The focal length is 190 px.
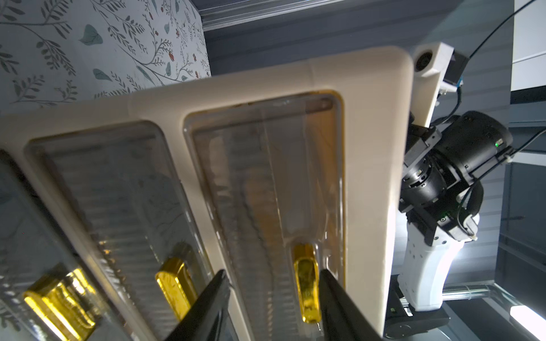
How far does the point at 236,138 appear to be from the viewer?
0.275 feet

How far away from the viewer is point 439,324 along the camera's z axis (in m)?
0.35

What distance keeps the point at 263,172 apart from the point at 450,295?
1051 millimetres

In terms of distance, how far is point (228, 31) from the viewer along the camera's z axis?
0.62 meters

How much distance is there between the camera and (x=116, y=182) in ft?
0.31

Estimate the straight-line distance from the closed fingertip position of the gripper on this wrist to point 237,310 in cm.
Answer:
5.2

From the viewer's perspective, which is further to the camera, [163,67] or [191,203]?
[163,67]

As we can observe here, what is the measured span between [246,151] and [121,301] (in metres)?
0.13

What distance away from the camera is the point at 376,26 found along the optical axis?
23.69 inches

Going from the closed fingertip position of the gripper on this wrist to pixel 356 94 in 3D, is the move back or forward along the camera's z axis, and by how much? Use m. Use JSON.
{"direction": "back", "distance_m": 0.021}

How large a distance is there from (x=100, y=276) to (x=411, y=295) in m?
0.45

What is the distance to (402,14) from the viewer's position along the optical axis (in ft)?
1.95

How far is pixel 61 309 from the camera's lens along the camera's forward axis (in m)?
0.11

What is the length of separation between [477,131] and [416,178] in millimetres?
91

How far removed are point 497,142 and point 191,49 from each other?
58.0 cm

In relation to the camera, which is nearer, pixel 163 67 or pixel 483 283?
pixel 163 67

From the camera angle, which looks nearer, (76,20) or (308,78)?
(308,78)

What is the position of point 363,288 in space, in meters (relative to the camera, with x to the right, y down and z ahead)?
(0.053, 0.064, 0.111)

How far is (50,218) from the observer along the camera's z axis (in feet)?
0.34

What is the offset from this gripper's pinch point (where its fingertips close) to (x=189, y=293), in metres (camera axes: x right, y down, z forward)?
(-0.046, 0.014, 0.011)

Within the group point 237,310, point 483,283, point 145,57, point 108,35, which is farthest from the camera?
point 483,283

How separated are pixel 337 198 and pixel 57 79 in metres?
0.26

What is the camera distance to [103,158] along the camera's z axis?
89 millimetres

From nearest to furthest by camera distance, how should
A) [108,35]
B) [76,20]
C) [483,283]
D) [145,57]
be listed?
[76,20] < [108,35] < [145,57] < [483,283]

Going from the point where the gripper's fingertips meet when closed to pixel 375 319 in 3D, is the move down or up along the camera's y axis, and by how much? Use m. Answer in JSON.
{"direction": "down", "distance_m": 0.037}

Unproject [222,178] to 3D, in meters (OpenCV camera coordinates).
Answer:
(-0.024, 0.004, 0.091)

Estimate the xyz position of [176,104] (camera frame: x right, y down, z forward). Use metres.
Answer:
(-0.039, -0.025, 0.078)
